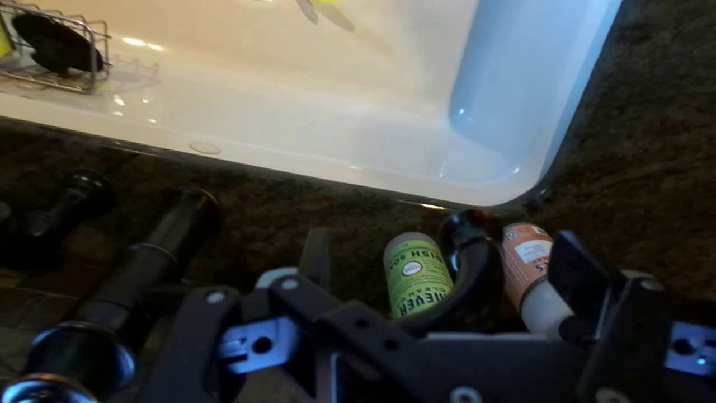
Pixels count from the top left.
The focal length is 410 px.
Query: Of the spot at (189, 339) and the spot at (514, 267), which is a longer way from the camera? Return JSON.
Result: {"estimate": "spot at (514, 267)"}
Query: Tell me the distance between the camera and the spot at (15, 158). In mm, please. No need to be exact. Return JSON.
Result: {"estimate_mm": 389}
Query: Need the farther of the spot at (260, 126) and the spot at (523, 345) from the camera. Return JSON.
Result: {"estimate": "spot at (260, 126)"}
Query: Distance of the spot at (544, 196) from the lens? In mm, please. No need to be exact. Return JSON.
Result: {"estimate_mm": 438}
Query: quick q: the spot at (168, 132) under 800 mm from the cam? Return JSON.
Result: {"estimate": true}
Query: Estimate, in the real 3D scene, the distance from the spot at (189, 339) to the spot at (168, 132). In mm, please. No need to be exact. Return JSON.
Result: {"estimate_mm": 385}
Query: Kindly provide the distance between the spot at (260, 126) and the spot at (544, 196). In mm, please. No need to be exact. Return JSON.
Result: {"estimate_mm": 329}
